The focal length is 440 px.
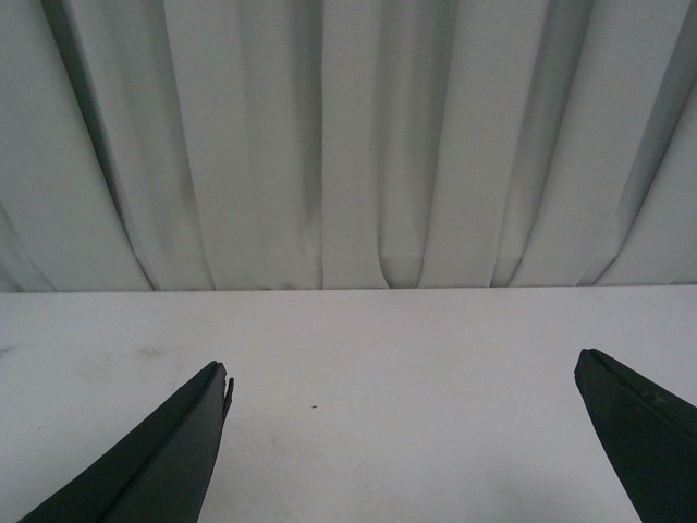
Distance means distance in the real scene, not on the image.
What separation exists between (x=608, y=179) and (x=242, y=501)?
0.49 m

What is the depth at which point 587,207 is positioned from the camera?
19.84 inches

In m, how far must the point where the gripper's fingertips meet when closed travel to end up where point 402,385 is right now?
0.36

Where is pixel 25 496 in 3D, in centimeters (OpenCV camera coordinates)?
(-25.7, 18.2, 34.2)

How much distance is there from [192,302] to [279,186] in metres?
0.21

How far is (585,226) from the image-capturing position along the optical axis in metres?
0.52

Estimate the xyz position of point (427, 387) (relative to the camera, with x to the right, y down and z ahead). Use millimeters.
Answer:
(81, 124, 445)

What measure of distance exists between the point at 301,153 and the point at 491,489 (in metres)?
0.37

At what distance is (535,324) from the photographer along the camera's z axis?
1.764ft

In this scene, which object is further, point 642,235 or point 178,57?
point 642,235

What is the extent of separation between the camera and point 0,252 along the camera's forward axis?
1.819 feet

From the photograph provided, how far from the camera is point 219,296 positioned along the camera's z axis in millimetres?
589

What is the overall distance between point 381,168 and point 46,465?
424mm

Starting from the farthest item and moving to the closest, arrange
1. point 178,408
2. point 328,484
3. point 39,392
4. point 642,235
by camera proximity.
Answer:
point 642,235
point 39,392
point 328,484
point 178,408

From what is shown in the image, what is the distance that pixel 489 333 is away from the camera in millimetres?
520

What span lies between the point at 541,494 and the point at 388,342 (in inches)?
8.55

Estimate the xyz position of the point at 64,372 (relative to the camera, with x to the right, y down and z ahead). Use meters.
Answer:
(-0.306, 0.114, 0.463)

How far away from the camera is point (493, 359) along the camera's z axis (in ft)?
1.58

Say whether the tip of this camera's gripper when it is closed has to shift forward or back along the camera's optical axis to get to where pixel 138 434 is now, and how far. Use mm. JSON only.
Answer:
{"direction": "back", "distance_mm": 24}

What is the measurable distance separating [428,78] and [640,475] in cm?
43.1

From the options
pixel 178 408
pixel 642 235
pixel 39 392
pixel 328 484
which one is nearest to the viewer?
pixel 178 408

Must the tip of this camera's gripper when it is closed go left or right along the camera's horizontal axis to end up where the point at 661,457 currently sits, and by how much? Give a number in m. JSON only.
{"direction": "right", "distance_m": 0.046}

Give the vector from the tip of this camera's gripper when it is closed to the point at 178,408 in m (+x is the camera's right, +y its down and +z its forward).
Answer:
(-0.041, 0.005, -0.018)

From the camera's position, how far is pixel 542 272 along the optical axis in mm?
580

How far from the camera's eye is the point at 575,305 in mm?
570

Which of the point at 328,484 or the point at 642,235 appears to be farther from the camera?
the point at 642,235

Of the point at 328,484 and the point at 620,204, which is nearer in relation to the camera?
the point at 328,484
